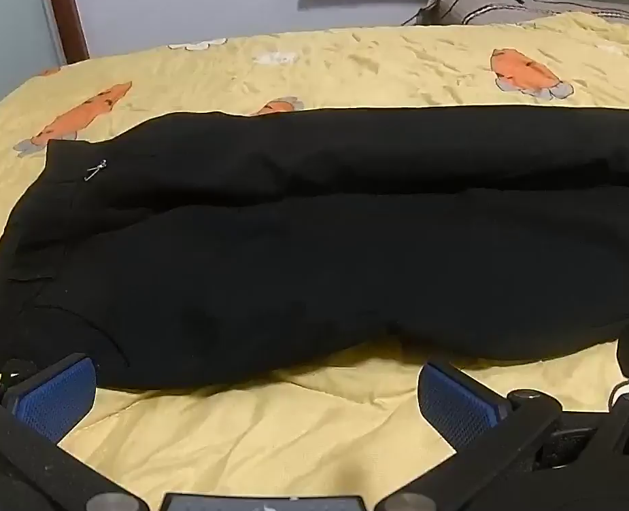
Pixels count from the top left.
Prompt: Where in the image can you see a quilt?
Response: x=270, y=424

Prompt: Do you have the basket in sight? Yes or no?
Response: no

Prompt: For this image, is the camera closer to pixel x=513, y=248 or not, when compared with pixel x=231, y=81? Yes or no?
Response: yes

